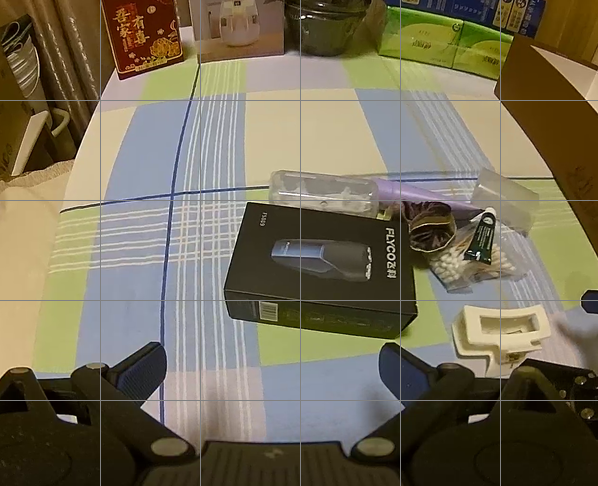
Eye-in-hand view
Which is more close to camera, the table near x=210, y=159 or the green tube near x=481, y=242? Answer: the green tube
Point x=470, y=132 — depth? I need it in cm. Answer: approximately 41.7 cm
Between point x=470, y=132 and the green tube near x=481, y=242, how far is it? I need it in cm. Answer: approximately 21.6 cm
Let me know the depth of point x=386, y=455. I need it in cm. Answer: approximately 5.7 cm
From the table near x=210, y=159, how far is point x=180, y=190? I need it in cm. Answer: approximately 5.0 cm
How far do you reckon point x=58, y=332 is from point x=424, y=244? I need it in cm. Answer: approximately 31.3 cm
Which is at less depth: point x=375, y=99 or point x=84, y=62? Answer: point x=375, y=99
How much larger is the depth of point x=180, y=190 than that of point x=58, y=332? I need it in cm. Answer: approximately 9.4 cm
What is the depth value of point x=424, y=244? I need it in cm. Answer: approximately 27.3 cm
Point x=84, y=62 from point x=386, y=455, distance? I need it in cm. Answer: approximately 169.1 cm
